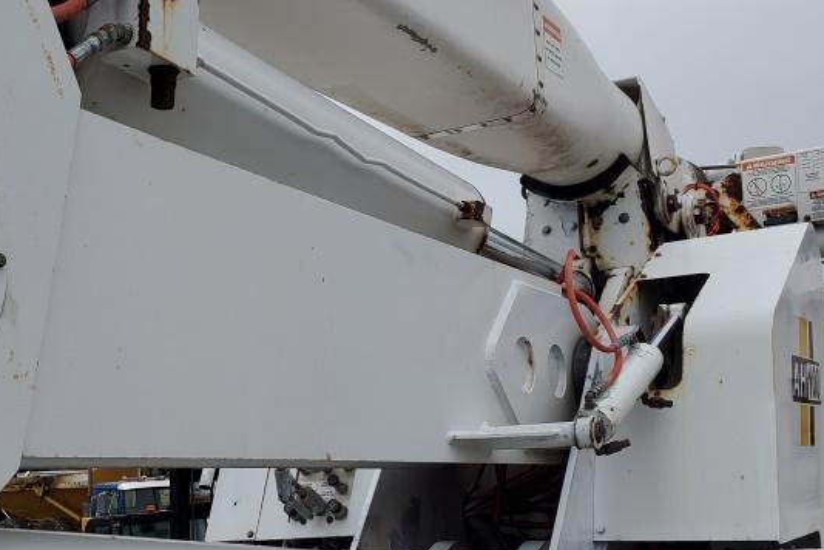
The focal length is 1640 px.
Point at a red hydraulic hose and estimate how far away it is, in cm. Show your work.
Position in the image: (594, 309)
Edges: (562, 261), (621, 373)
Apparent size = √((621 - 562)² + (373 - 261)²) = 127 px
True size ≈ 18.5 cm
Distance = focal length × true size / apparent size = 1640 × 18.5 / 127 = 238.9 cm
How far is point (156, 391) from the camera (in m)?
1.653
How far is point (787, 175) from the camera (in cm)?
385.3
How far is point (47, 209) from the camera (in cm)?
155.3
